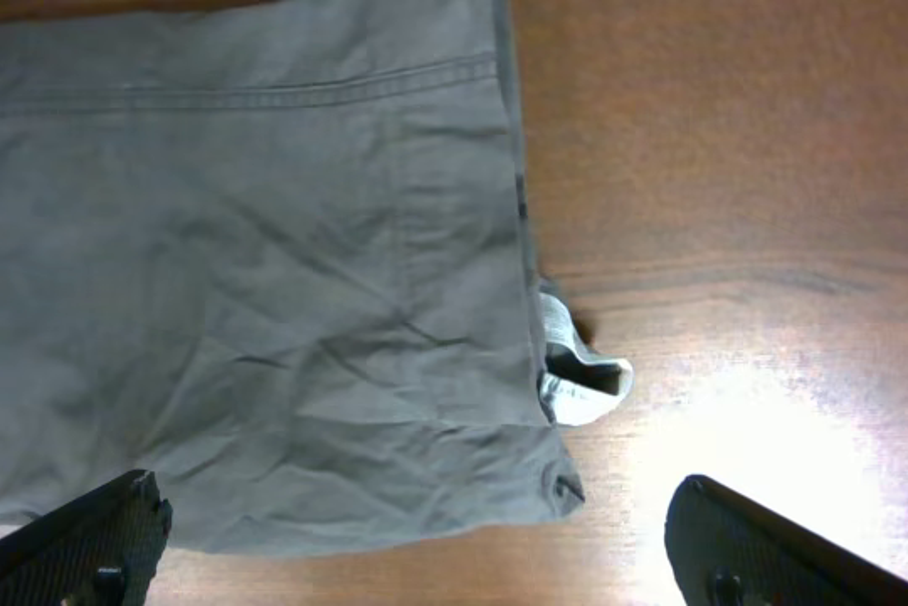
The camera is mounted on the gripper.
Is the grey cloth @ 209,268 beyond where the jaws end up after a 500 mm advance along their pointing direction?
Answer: No.
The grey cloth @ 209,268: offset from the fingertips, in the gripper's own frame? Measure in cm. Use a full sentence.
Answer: Go 11.6 cm to the left, 3.8 cm down and 21.1 cm forward.
